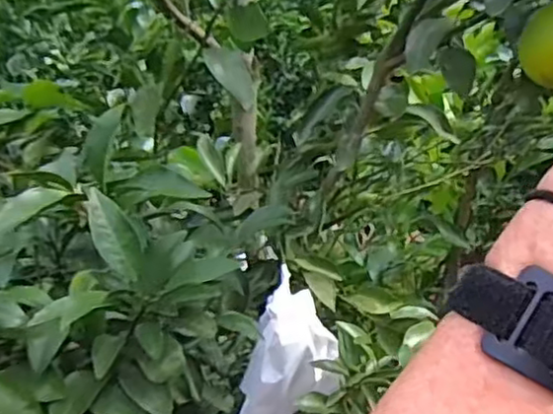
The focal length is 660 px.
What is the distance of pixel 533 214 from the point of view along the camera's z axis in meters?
0.23

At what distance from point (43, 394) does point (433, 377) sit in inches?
14.28

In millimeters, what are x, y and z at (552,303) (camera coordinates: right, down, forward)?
(93, 33, 211)

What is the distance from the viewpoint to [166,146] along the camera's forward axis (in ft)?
2.83

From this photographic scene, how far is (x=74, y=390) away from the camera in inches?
19.97

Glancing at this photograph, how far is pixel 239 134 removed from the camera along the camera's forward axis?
94.2cm

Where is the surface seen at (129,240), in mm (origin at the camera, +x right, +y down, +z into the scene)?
(-102, 27, 486)

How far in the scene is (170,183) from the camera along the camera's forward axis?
495mm

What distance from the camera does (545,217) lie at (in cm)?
22.4

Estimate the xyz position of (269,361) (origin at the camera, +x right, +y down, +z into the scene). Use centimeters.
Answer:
(-0.5, 16.4, 68.1)

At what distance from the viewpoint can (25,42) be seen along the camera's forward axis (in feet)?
4.69

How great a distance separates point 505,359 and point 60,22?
1450 millimetres

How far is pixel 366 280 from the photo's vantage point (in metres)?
0.93

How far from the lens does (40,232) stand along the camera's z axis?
66.2cm

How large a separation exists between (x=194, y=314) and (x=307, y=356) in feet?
0.56
